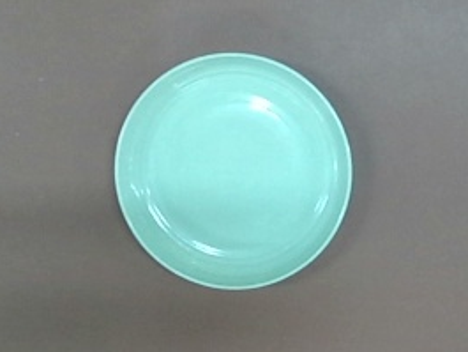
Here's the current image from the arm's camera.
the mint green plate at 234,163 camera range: 0.593 m
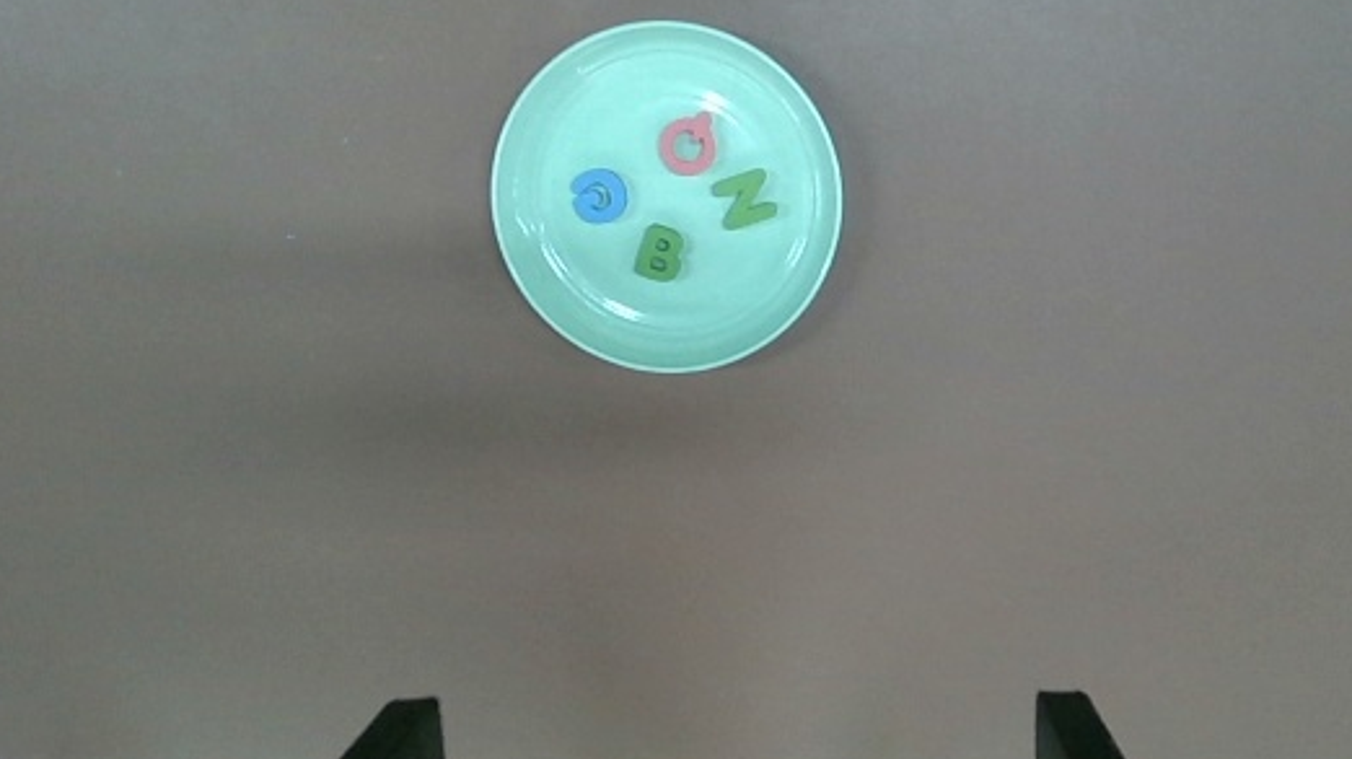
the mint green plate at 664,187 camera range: 0.587 m
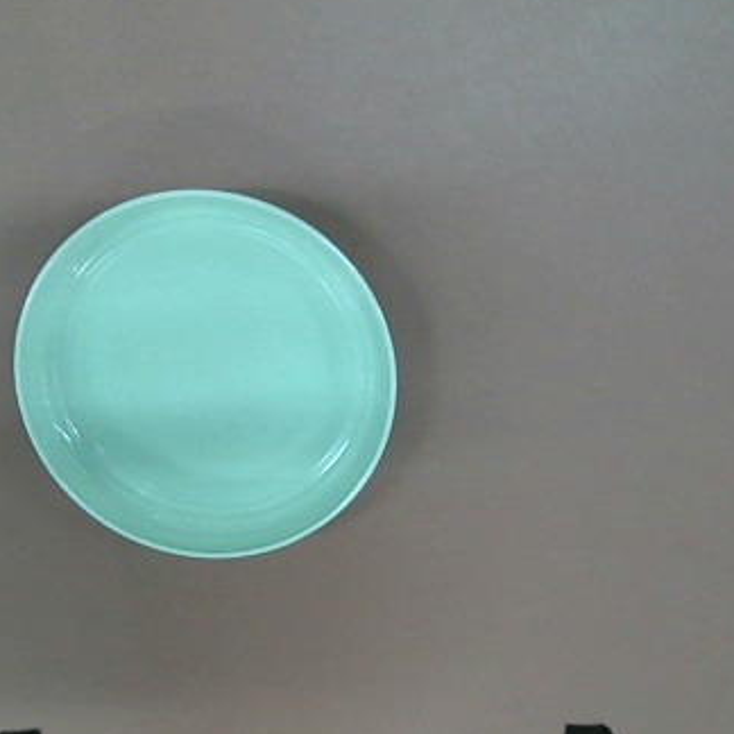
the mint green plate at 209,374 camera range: 0.476 m
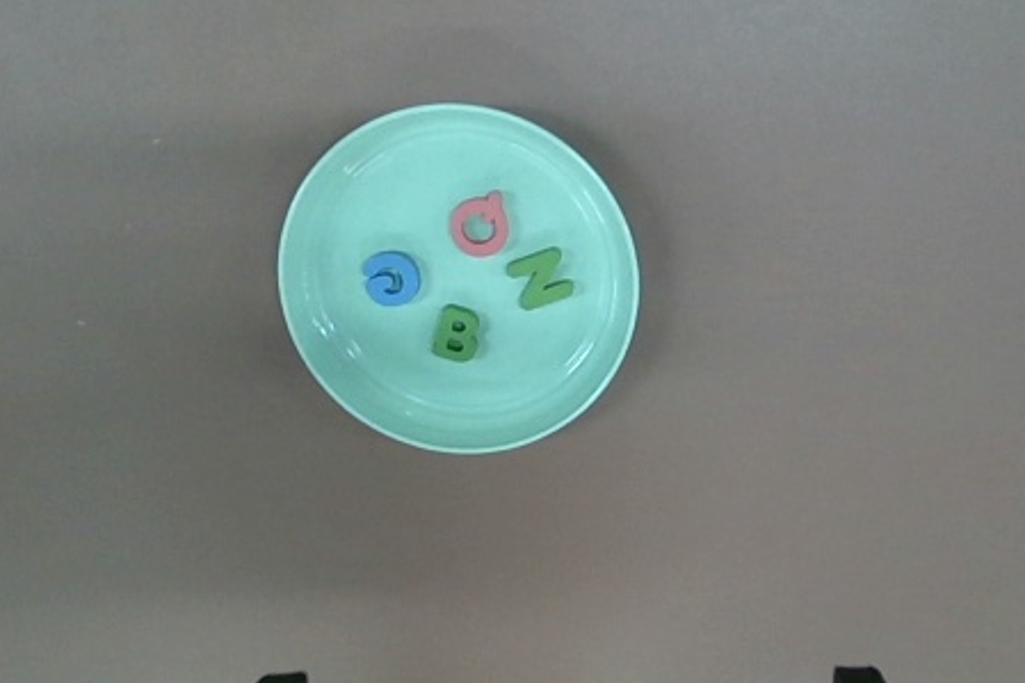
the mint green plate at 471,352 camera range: 0.517 m
